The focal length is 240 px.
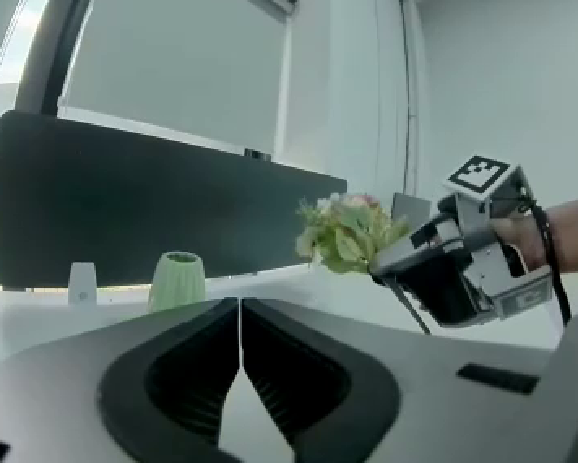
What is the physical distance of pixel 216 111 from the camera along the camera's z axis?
63.9 cm

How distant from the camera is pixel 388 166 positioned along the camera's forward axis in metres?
1.282

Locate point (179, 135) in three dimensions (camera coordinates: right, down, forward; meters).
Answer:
(-0.289, -0.252, 0.573)

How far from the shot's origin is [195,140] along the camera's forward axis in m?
0.617

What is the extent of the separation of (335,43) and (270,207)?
2.227 feet

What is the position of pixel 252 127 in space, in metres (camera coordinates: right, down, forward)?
(-0.114, -0.343, 0.756)

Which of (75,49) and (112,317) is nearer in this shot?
(112,317)

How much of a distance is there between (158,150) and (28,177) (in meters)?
0.184

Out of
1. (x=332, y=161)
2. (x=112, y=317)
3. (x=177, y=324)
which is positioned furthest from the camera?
(x=332, y=161)

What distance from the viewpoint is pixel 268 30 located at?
0.717 m

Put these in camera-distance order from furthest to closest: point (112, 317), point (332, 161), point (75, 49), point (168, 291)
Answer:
point (332, 161), point (75, 49), point (112, 317), point (168, 291)

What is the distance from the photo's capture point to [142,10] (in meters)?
0.388

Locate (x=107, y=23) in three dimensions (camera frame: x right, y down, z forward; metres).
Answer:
(-0.411, -0.482, 0.341)

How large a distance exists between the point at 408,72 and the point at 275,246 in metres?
1.695

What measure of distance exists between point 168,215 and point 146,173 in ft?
0.245

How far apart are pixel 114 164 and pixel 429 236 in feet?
1.288

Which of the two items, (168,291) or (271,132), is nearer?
(168,291)

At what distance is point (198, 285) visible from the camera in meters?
0.209

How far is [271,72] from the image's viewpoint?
769 millimetres

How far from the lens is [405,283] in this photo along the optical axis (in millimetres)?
283

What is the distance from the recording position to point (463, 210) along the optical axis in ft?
0.754

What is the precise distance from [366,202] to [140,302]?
36.0 cm

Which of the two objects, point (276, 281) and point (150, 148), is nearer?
point (150, 148)
